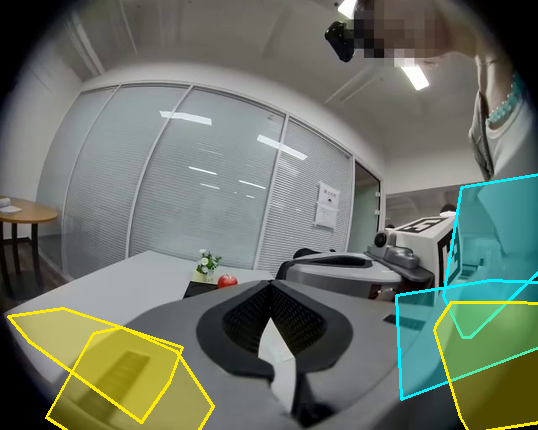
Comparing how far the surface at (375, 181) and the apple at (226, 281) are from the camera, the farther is the surface at (375, 181).
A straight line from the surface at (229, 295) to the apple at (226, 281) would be 43.6 centimetres long.
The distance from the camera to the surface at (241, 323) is 6.4 centimetres.
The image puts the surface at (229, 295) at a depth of 7.5 centimetres.
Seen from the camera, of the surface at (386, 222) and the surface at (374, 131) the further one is the surface at (386, 222).
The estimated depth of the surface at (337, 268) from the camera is 10.0 centimetres.
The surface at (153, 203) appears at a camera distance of 80.6 centimetres.
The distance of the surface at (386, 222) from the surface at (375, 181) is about 136.4 centimetres.
